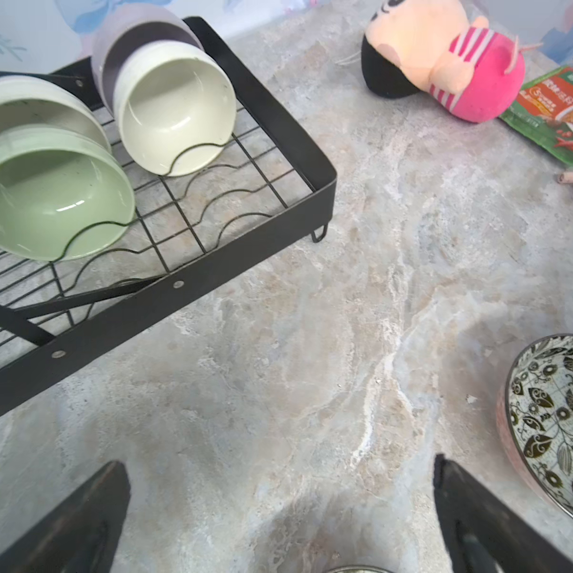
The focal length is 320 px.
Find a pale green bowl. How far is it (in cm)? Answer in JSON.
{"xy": [49, 184], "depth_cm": 28.8}
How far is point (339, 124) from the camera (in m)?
0.388
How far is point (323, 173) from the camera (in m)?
0.290
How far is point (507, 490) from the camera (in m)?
0.237
